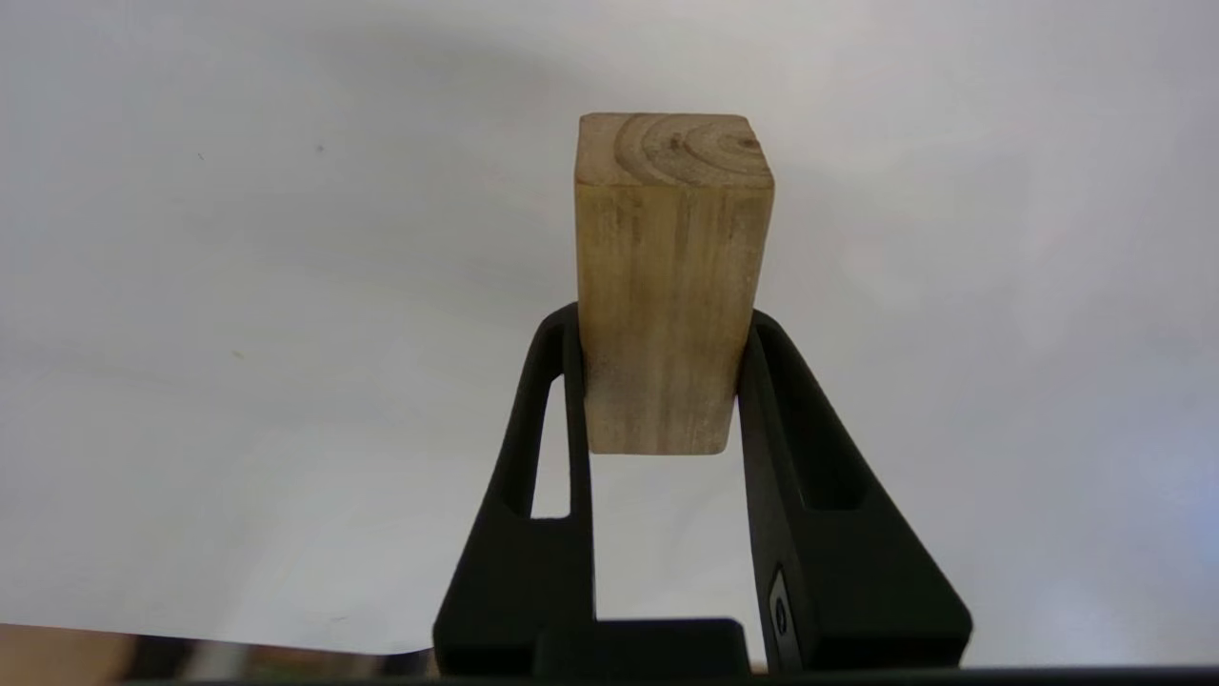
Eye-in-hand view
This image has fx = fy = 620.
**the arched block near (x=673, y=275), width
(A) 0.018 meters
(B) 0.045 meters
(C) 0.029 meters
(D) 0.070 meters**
C

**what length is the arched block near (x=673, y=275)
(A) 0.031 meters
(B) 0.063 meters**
B

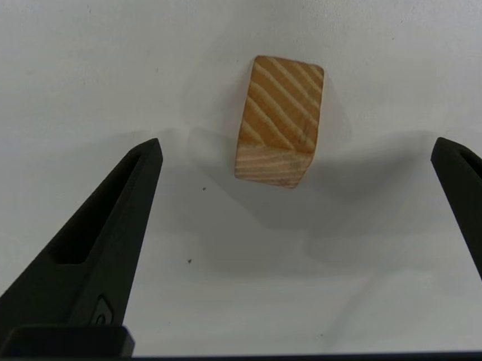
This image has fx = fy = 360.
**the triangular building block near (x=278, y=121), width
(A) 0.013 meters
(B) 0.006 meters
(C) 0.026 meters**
C

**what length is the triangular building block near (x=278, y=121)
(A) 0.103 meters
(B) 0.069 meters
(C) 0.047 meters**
C

